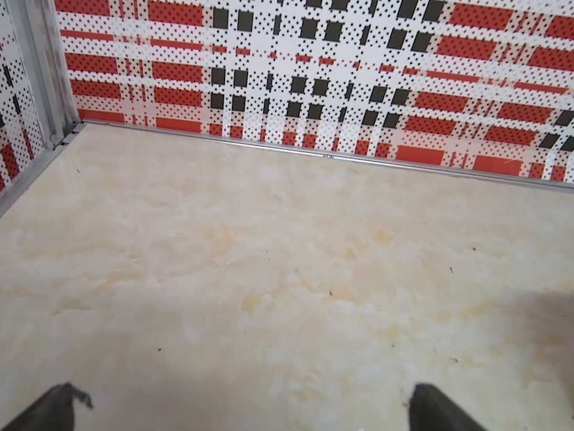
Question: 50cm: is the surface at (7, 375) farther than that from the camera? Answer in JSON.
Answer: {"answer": false}

